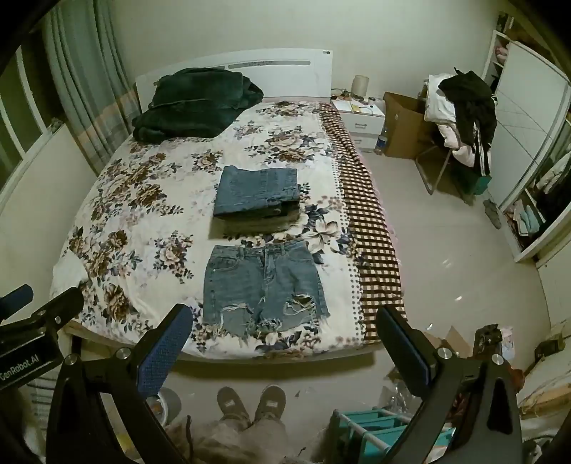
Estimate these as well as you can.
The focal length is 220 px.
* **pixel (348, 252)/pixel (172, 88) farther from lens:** Pixel (172, 88).
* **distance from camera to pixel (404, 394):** 94 cm.
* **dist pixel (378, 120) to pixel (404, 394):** 226 cm.
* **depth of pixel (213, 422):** 86 cm.
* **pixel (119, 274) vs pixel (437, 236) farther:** Pixel (437, 236).
